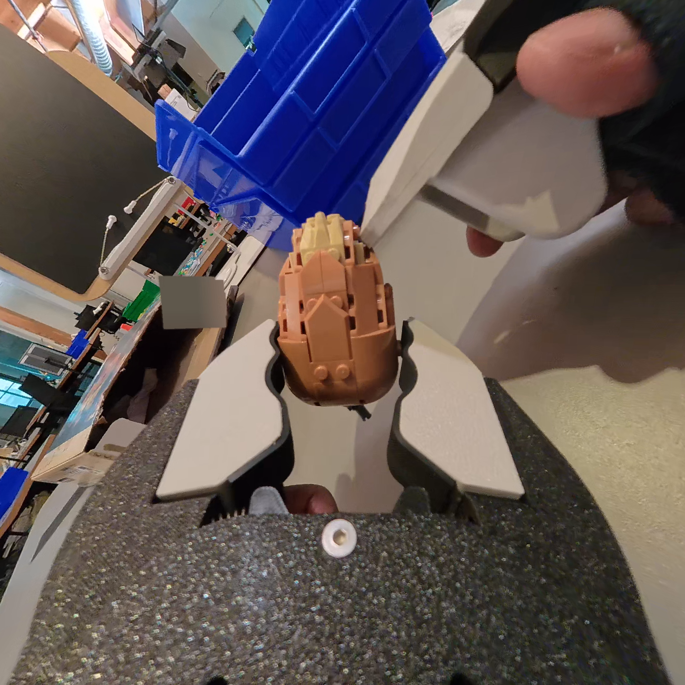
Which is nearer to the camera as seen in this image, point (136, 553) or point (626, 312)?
point (136, 553)

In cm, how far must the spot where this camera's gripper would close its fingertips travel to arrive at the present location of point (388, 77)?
22.6

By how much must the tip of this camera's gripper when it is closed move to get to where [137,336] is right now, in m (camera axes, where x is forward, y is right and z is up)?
(0.282, -0.303, -0.001)

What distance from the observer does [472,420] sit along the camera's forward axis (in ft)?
0.252

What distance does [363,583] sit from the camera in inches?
1.75

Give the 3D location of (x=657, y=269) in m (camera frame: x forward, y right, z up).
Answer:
(0.121, 0.132, 0.031)

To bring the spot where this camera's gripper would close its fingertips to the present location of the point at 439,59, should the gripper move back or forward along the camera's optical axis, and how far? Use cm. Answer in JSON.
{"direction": "forward", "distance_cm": 11.3}

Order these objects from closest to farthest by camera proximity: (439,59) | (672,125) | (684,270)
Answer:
1. (672,125)
2. (684,270)
3. (439,59)

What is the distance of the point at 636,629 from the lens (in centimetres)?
4.3

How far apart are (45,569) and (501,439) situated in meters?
0.687

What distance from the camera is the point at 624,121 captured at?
7.7 cm

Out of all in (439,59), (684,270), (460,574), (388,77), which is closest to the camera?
(460,574)

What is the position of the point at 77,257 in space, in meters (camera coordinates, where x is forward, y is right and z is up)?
(0.474, -0.436, 0.140)

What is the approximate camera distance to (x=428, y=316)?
0.190 metres

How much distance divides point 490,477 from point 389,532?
0.028 meters

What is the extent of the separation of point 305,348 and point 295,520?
0.195ft

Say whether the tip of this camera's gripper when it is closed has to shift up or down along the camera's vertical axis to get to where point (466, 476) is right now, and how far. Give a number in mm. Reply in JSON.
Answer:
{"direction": "down", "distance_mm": 39}

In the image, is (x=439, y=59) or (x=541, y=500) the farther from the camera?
(x=439, y=59)

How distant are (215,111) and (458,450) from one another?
0.541m

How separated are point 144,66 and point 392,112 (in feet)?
5.414

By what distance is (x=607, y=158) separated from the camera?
0.295ft

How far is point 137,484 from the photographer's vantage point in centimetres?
6.2

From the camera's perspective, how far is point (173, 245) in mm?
2528

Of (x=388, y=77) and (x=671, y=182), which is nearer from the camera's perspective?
(x=671, y=182)

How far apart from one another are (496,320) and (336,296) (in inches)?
4.07

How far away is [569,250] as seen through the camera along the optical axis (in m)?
0.149

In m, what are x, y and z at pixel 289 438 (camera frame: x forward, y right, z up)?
(0.075, -0.014, -0.025)
